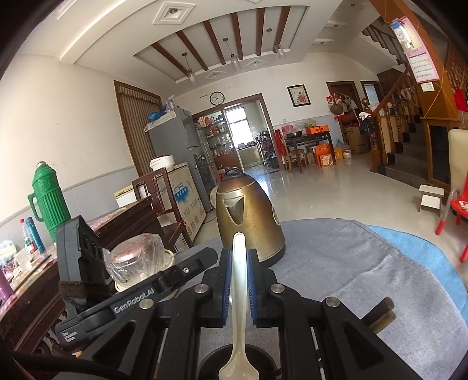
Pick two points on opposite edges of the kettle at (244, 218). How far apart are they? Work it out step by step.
True size ≈ 13.5 cm
Edge pixels: (218, 228), (274, 209)
Apparent size = √((274 - 218)² + (228 - 209)²) = 59 px
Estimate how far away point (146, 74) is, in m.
2.159
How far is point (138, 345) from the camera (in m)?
0.042
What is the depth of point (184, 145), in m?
2.521
